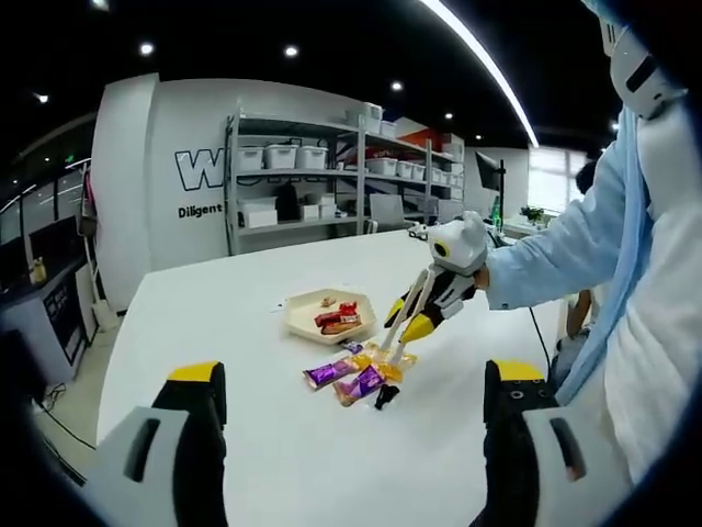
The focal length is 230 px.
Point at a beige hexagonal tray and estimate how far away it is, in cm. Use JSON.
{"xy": [303, 307], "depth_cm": 56.3}
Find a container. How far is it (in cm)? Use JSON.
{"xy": [281, 156], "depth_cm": 201.9}
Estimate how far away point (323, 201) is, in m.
2.71
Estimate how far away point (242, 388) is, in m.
0.30
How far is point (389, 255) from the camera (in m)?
1.06
